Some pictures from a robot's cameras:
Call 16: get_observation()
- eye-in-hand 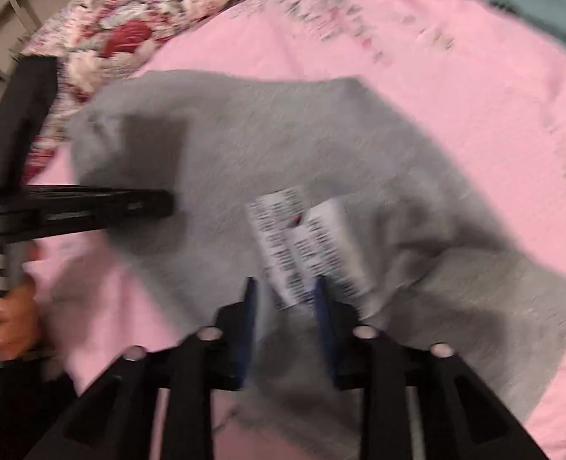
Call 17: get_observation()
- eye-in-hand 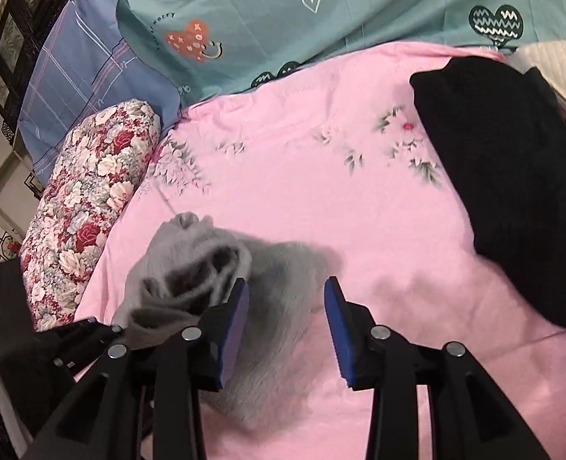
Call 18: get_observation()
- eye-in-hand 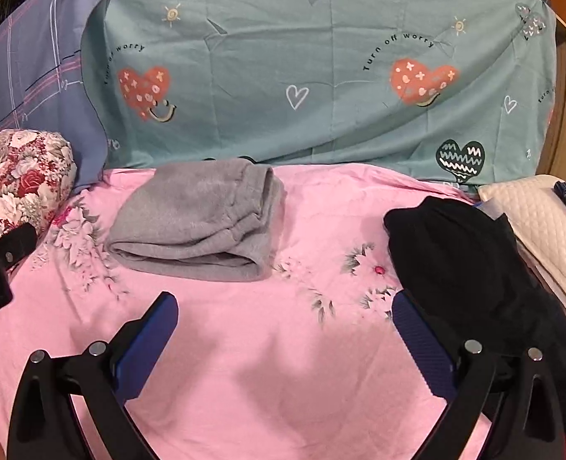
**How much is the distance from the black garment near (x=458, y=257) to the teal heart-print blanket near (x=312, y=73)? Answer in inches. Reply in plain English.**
Taking depth into account, the black garment near (x=458, y=257) and the teal heart-print blanket near (x=312, y=73) are 15.5 in apart.

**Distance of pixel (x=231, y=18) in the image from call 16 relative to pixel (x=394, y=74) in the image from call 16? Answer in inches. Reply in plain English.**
The actual distance between pixel (x=394, y=74) in the image from call 16 and pixel (x=231, y=18) in the image from call 16 is close to 10.5 in.

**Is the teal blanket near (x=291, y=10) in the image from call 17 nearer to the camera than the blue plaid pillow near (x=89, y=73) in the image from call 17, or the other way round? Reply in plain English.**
Weighing the blue plaid pillow near (x=89, y=73) in the image from call 17 against the teal blanket near (x=291, y=10) in the image from call 17 for camera distance, the nearer is the teal blanket.

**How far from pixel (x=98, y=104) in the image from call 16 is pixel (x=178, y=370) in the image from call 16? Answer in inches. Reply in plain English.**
Going straight from pixel (x=178, y=370) in the image from call 16 to pixel (x=98, y=104) in the image from call 16 covers 11.4 in.

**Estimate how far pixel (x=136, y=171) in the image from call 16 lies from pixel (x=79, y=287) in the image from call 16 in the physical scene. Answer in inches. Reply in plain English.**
The distance separating pixel (x=79, y=287) in the image from call 16 and pixel (x=136, y=171) in the image from call 16 is roughly 4.8 in.

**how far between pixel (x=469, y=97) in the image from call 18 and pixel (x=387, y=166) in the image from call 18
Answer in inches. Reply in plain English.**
Pixel (x=469, y=97) in the image from call 18 and pixel (x=387, y=166) in the image from call 18 are 10.6 in apart.

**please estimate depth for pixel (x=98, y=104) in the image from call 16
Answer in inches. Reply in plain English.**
Pixel (x=98, y=104) in the image from call 16 lies at roughly 8.2 in from the camera.

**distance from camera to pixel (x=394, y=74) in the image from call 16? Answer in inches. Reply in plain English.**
Judging by eye, pixel (x=394, y=74) in the image from call 16 is 7.9 in from the camera.

